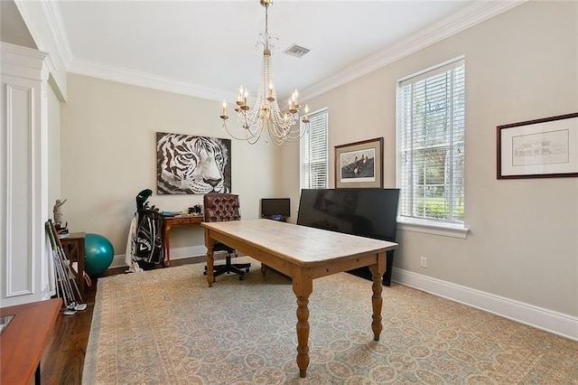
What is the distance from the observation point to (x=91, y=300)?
2881 mm

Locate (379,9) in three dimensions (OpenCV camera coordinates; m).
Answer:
(0.89, -1.79, 2.70)

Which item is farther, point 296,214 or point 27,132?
point 296,214

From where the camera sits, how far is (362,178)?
154 inches

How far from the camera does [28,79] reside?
245 centimetres

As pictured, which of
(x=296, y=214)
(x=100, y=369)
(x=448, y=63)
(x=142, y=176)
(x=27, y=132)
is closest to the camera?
(x=100, y=369)

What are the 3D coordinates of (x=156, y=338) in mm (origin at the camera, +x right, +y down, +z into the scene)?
(-1024, 1129, 2137)

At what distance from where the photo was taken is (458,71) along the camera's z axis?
2910 millimetres

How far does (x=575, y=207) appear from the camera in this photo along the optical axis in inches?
83.7

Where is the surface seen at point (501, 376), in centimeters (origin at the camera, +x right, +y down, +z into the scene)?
(131, 113, 170)

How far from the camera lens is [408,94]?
3.38 meters

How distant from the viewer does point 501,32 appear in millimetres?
2523

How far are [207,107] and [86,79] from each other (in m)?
1.74

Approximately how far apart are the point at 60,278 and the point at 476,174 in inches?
169

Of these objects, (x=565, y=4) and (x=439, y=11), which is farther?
(x=439, y=11)

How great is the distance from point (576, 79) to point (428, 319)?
223 cm

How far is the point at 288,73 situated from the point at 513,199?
10.8ft

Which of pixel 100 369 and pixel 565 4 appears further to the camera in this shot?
pixel 565 4

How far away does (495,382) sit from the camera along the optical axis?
165cm

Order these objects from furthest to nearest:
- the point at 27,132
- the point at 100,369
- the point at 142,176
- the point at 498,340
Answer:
the point at 142,176 → the point at 27,132 → the point at 498,340 → the point at 100,369

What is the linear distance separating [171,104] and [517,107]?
455cm

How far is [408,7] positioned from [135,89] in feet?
12.7

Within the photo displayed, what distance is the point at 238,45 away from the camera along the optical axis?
3383mm
